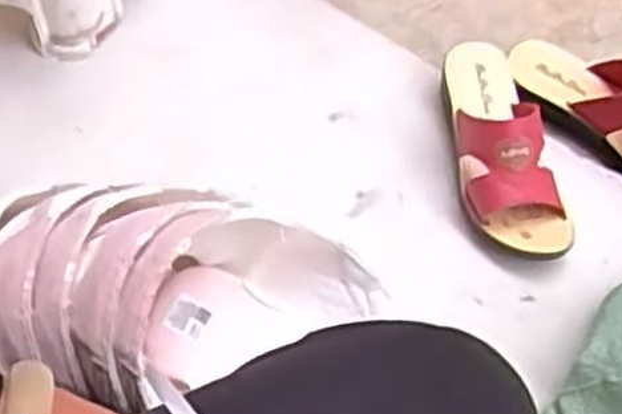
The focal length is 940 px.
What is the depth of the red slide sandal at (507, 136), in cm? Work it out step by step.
Endpoints: (470, 41), (532, 258)
Real span ~ 20.5 cm
Span in the image = sqrt((532 - 470)**2 + (258 - 41)**2) = 226 px
Depth = focal length * real span / span in the image = 940 * 20.5 / 226 = 85.3 cm
